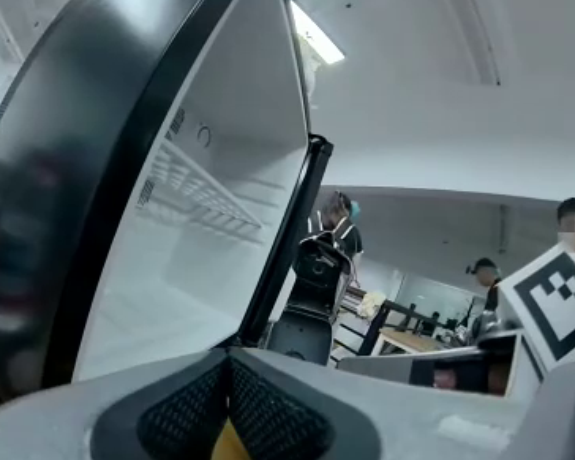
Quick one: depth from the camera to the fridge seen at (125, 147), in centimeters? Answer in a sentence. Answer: The fridge seen at (125, 147) has a depth from the camera of 9.8 centimeters.
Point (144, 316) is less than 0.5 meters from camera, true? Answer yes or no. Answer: Yes
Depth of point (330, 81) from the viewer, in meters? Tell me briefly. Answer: Point (330, 81) has a depth from the camera of 3.048 meters.
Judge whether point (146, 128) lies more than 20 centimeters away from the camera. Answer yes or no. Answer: No
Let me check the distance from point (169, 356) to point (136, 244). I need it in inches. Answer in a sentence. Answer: A string stretched from point (169, 356) to point (136, 244) would measure 9.3 inches.
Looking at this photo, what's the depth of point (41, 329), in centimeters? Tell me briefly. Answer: Point (41, 329) is at a depth of 7.6 centimeters.
